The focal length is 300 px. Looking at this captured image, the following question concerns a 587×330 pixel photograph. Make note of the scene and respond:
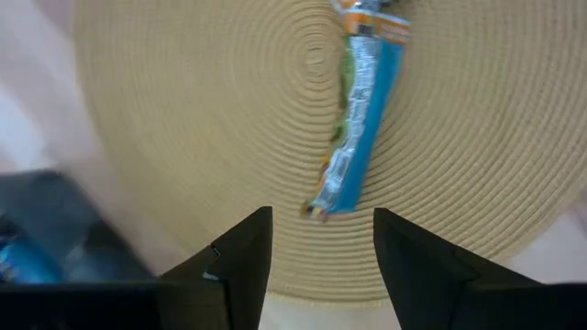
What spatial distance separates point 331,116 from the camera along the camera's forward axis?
0.201m

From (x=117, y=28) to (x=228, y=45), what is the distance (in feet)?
0.282

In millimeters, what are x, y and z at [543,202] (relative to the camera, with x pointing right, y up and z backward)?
(159, -22, -189)

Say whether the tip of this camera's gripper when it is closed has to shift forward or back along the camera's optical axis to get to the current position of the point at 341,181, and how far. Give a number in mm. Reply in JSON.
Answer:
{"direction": "forward", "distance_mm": 73}

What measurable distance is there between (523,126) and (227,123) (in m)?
0.193

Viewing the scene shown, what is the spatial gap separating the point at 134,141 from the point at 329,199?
0.520 ft

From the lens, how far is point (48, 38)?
0.225 metres

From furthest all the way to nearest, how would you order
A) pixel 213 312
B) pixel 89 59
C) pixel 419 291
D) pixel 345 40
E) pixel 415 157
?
pixel 89 59
pixel 415 157
pixel 345 40
pixel 419 291
pixel 213 312

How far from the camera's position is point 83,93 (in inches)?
9.02

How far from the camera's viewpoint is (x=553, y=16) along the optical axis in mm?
167

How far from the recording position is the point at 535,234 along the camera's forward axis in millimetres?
194

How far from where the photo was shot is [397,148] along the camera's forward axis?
19.6 cm

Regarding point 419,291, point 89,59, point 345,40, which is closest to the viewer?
point 419,291

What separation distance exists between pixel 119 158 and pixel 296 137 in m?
0.144

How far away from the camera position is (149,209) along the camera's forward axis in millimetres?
240

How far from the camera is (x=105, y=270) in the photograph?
0.726 feet

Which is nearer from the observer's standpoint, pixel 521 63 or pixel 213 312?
pixel 213 312

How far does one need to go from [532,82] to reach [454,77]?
0.044m

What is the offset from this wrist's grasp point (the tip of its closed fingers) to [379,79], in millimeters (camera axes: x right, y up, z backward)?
(37, 70, -59)

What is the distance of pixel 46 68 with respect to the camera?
231mm

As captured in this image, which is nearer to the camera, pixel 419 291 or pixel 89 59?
pixel 419 291

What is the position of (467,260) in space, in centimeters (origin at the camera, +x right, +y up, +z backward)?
(3.8, -2.1, -6.6)

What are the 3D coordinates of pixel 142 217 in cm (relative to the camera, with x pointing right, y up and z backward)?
(-12.7, -4.1, -24.4)

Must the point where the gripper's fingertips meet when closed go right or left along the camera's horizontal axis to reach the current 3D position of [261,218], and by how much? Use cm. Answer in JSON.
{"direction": "left", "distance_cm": 2.1}

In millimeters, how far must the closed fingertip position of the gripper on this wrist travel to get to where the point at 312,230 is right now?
113

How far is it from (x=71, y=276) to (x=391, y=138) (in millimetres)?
265
